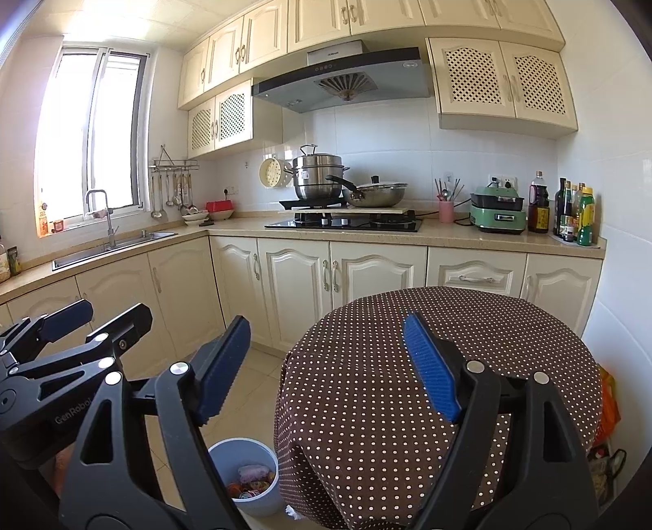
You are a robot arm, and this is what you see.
<question>how far away is pixel column 395, row 363 from the table seen at column 408, row 408
Reply in plain English.</question>
<answer>A string stretched from the table seen at column 408, row 408 to pixel column 395, row 363 would measure 9.8 cm.</answer>
<question>Say the depth of the table seen at column 408, row 408. Reply in plain English.</question>
<answer>The range from the camera to the table seen at column 408, row 408 is 26.0 cm.</answer>
<question>What's the range from the camera to pixel column 159, row 162? Reply in plain English.</question>
<answer>Looking through the camera, pixel column 159, row 162 is about 149.8 cm away.</answer>
<question>Estimate depth: pixel column 395, row 363. Reply in plain English.</question>
<answer>The image puts pixel column 395, row 363 at a depth of 35.5 cm.</answer>
<question>what is distance of pixel column 315, row 65 to the camera
Reply in plain English.</question>
<answer>In camera coordinates, pixel column 315, row 65 has a depth of 95.3 cm.</answer>
<question>Tell me how far into the scene pixel column 182, row 214 sits, measured from the camera. Reply in plain English.</question>
<answer>Seen from the camera, pixel column 182, row 214 lies at a depth of 175.3 cm.</answer>
<question>Estimate the distance that separates pixel column 295, row 292 and pixel column 182, row 214. Reply in plain English.</question>
<answer>The vector from pixel column 295, row 292 to pixel column 182, row 214 has a length of 123.7 cm.</answer>
<question>depth of pixel column 485, row 175
Reply in plain English.</question>
<answer>Pixel column 485, row 175 sits 116.1 cm from the camera.</answer>
